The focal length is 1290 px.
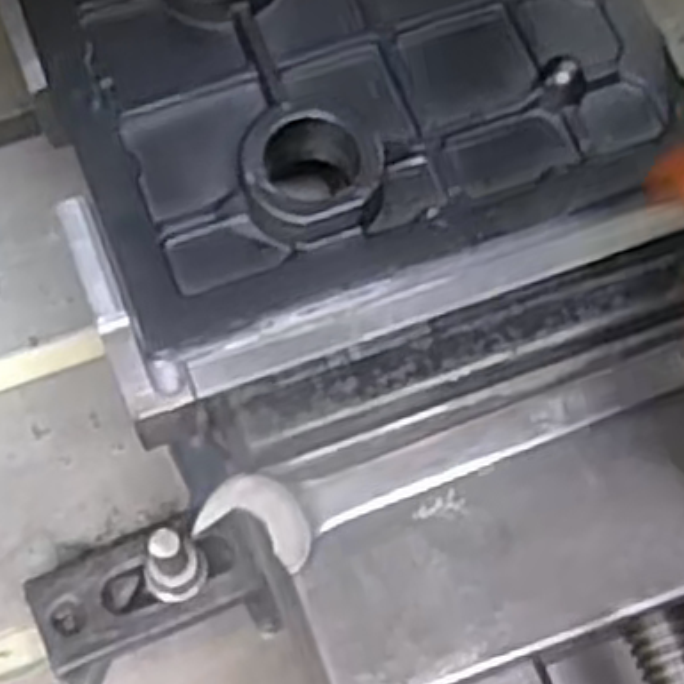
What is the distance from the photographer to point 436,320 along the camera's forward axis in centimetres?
52.1

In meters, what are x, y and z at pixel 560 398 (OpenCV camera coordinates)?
(0.088, 0.023, 0.518)

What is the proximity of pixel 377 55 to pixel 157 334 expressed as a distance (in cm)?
15.2

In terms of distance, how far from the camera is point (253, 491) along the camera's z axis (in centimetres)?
50.7

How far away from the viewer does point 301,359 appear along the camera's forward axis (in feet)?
1.684

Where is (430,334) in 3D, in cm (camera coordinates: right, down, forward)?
(3.6, -0.3, 51.9)

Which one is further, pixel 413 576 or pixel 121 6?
pixel 121 6

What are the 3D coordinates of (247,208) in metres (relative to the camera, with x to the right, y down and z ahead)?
(-0.038, -0.054, 0.528)

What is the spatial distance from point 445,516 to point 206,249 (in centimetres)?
14.4

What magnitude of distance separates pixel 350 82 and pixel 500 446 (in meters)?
0.165

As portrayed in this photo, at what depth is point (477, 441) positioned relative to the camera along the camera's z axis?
1.685ft

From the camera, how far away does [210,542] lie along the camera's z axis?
64.2 centimetres

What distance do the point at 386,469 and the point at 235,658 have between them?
0.688 feet

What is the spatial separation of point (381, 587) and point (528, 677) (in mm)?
90

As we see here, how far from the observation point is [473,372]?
51.9cm

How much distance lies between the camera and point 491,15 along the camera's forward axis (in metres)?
0.561

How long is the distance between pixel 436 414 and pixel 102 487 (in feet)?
0.849

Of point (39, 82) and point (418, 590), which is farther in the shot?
point (39, 82)

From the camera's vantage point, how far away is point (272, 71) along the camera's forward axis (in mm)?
543

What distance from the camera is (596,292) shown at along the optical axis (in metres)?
0.525
